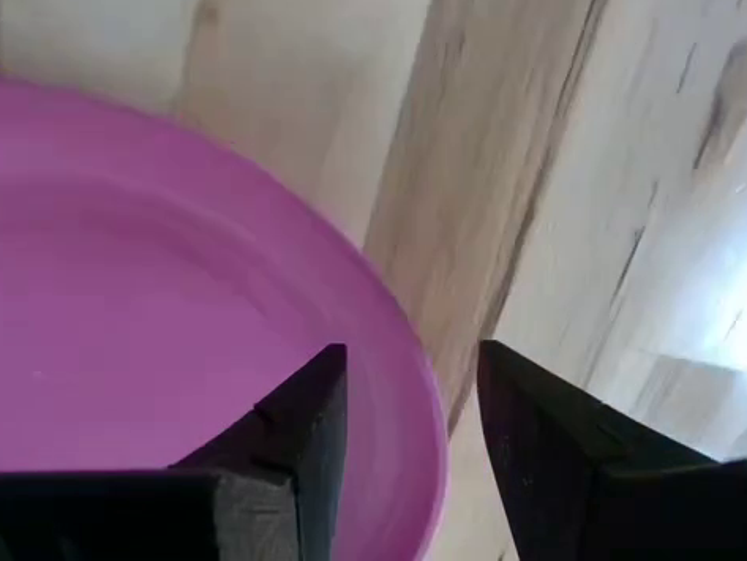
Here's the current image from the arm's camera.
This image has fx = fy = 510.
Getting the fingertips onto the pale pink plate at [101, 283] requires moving 3.1 inches to the left, 0.4 inches up and 1.0 inches forward.
